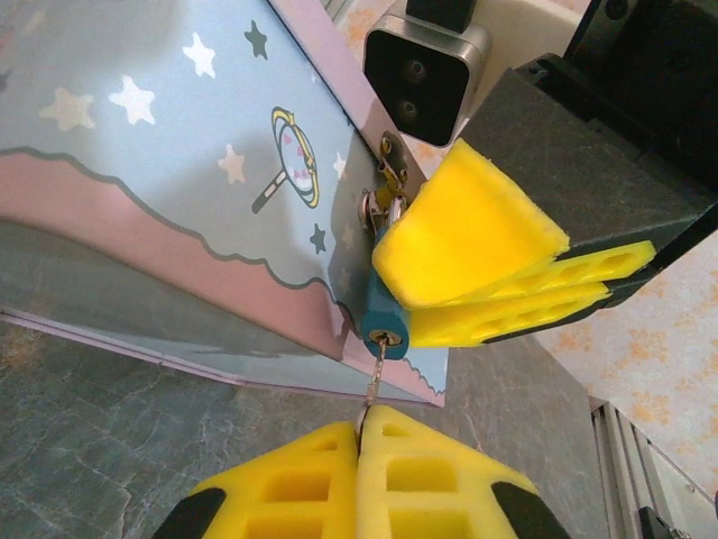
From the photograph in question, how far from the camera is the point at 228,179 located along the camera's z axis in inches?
3.04

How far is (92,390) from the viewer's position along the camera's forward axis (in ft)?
0.622

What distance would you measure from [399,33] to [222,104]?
0.101 m

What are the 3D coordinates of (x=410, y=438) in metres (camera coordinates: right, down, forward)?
(0.010, 0.029, 0.075)

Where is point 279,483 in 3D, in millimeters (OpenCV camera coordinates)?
(-12, 34, 69)

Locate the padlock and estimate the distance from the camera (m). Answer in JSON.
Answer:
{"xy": [375, 316], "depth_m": 0.099}

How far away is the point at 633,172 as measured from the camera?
0.101 m

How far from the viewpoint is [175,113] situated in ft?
0.223

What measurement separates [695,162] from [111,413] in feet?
0.731

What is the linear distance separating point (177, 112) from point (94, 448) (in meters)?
0.161

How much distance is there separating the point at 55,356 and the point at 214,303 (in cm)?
15.9

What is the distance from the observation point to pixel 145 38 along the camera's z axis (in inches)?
2.52

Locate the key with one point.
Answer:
[374,389]

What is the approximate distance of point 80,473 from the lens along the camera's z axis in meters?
0.165

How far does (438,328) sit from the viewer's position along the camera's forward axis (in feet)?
0.375

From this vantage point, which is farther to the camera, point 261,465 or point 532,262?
point 532,262

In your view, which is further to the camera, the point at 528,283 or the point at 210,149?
the point at 528,283

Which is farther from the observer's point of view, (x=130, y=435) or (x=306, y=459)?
(x=130, y=435)

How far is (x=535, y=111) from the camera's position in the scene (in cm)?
10.9
